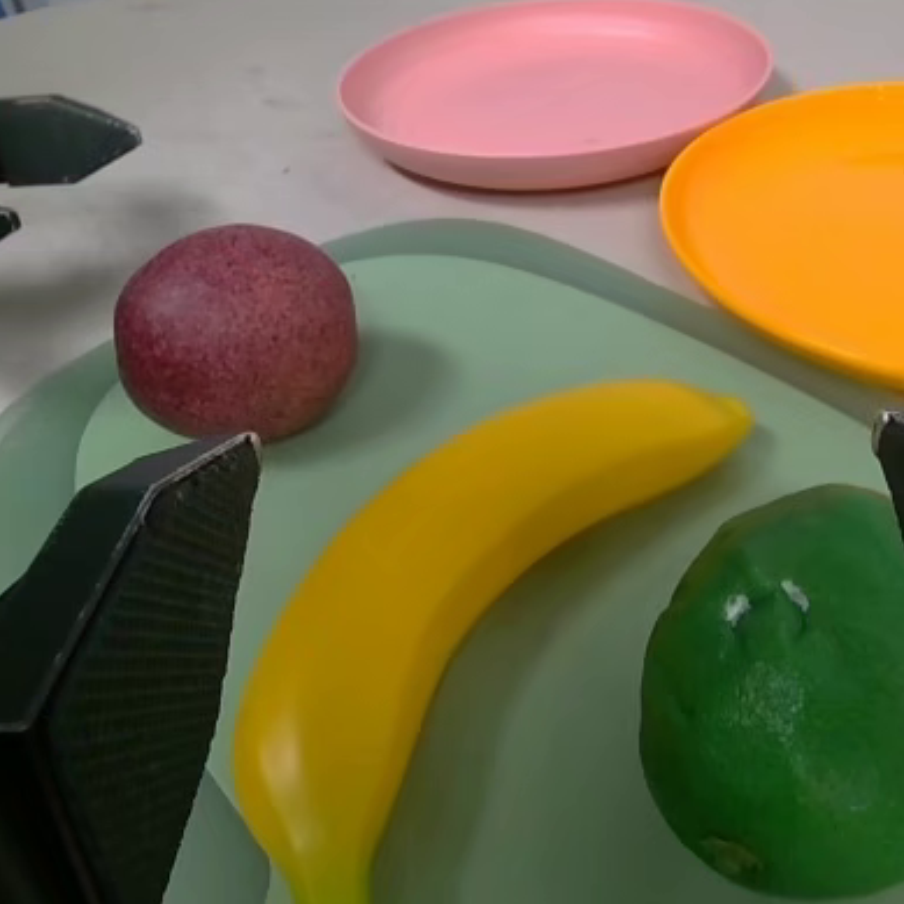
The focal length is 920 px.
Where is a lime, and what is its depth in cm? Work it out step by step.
Pixel: (800, 696)
Edges: (728, 521), (852, 896)
Size in the image = √((852 − 728)² + (896 − 521)²) = 395 px
True size ≈ 6.0 cm
Distance = focal length × true size / size in the image = 920 × 6.0 / 395 = 14.0 cm
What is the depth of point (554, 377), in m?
0.270
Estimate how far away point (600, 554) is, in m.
0.215
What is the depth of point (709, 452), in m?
0.222
